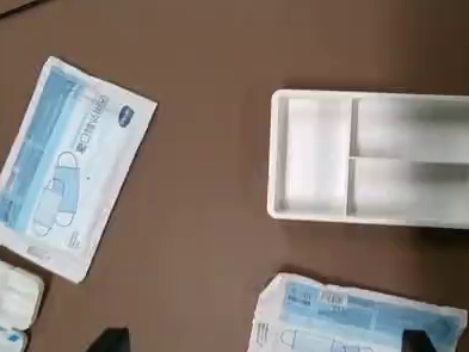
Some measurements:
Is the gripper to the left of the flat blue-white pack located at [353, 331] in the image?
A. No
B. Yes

B

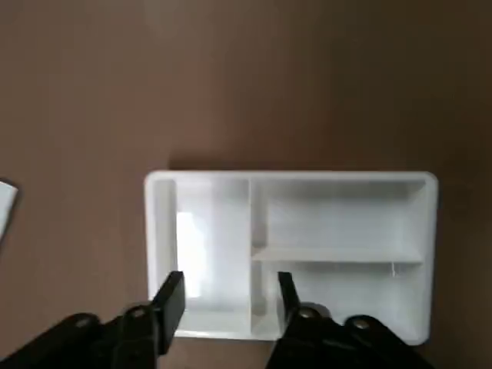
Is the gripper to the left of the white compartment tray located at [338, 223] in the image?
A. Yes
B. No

A

